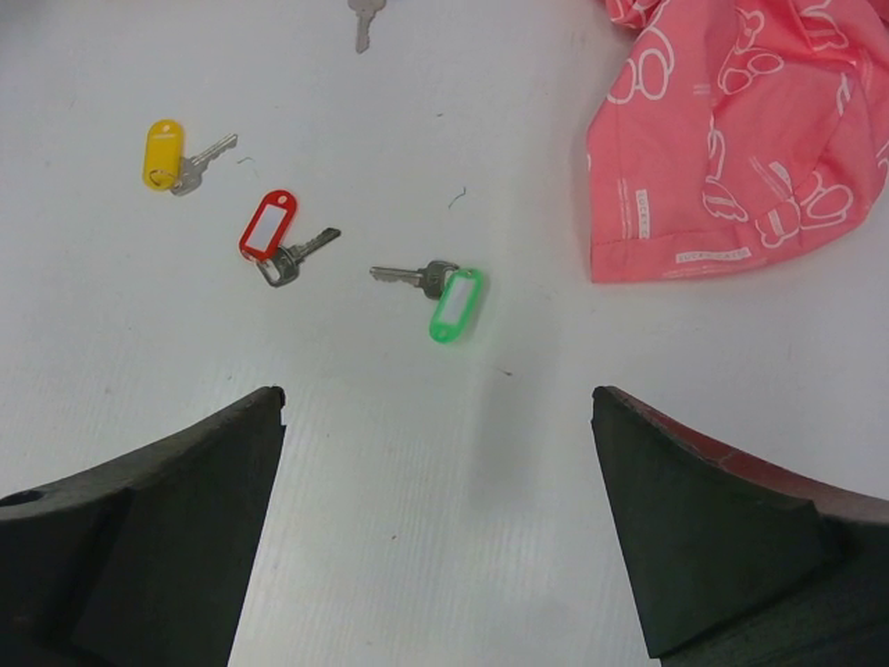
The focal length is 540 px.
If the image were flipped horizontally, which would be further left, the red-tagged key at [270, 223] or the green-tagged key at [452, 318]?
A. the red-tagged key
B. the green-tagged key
B. the green-tagged key
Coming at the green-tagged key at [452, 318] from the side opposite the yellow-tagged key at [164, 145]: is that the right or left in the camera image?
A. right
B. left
A. right
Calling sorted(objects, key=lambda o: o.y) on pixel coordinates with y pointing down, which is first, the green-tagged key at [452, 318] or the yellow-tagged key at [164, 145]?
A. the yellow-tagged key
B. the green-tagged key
A. the yellow-tagged key
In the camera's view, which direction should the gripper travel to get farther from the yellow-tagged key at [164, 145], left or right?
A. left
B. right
B. right
